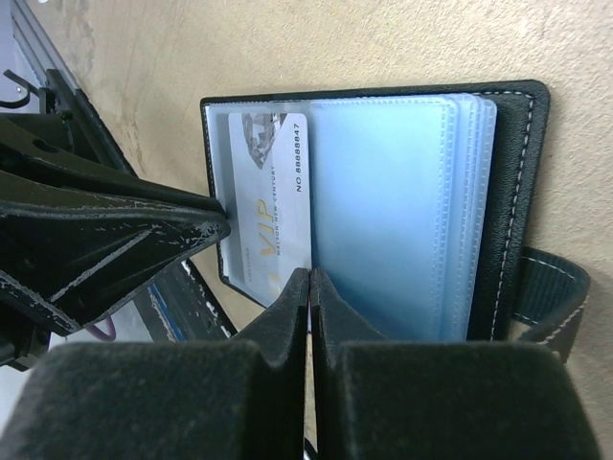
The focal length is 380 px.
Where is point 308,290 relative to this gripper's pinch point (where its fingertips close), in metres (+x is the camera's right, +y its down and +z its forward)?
(0.000, 0.002, -0.030)

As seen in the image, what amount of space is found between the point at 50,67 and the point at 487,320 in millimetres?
519

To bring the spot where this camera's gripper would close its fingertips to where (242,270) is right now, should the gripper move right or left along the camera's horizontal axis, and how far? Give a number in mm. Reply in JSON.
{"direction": "left", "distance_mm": 35}

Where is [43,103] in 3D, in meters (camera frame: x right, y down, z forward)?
(-0.286, -0.139, 0.394)

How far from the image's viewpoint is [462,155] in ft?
0.323

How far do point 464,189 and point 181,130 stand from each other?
18.4cm

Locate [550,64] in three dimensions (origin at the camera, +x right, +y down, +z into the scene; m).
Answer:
(0.057, -0.041, 0.089)

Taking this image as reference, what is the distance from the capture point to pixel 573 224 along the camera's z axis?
0.300 ft

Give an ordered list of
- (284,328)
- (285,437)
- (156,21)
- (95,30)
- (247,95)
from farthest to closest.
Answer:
(95,30), (156,21), (247,95), (284,328), (285,437)

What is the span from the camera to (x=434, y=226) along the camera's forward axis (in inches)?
4.27

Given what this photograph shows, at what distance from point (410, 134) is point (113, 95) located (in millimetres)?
287

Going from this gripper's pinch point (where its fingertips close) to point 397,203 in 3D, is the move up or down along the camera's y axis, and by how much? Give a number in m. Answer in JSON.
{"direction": "up", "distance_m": 0.026}

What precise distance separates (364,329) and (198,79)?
0.175 metres

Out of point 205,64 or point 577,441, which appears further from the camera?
point 205,64

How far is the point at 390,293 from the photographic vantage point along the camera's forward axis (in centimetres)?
12.6

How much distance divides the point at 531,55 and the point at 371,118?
0.147 feet

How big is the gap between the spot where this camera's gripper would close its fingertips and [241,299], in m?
0.080

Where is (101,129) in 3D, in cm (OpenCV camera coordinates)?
(-19.2, -9.5, 33.7)

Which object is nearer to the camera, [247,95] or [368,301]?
[368,301]

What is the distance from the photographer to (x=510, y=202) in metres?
0.096

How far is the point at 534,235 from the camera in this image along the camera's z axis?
9.8cm

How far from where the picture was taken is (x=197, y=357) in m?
0.034

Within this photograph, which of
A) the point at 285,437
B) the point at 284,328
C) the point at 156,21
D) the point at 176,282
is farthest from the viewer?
the point at 176,282

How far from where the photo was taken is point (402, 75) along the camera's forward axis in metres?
0.117

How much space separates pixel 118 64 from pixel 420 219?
280mm

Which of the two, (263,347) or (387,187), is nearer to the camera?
(263,347)

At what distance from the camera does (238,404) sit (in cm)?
3.1
